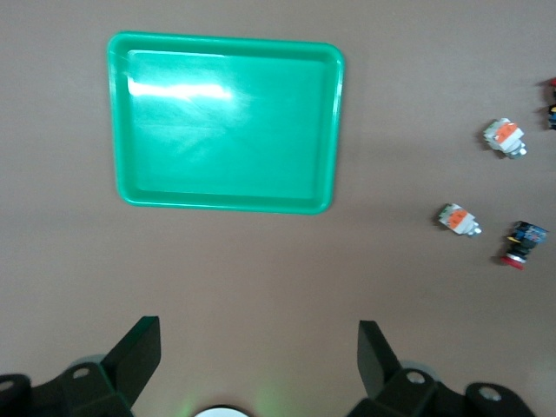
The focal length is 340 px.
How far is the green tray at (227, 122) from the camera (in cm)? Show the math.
Physical size ≈ 34.1 cm
Edges: (111, 117), (338, 129)
Size in pixels = √((338 − 111)² + (129 − 117)²) = 227 px
Depth = focal length × physical size / size in pixels = 340 × 34.1 / 227 = 51.1 cm
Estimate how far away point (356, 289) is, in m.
0.610
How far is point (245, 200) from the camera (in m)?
0.548
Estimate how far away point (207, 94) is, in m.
0.511
